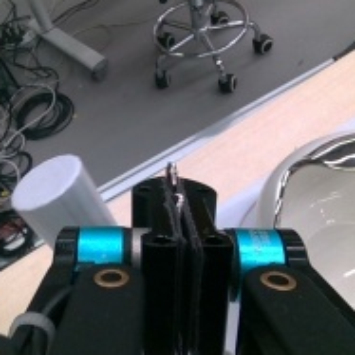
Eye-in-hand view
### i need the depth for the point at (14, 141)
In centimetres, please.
144.3 cm

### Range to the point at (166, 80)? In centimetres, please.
147.9 cm

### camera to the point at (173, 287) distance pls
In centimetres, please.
8.4 cm

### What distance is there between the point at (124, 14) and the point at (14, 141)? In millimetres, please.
767 mm

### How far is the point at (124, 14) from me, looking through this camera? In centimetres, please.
180.0 cm

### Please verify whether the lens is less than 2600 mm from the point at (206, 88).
Yes

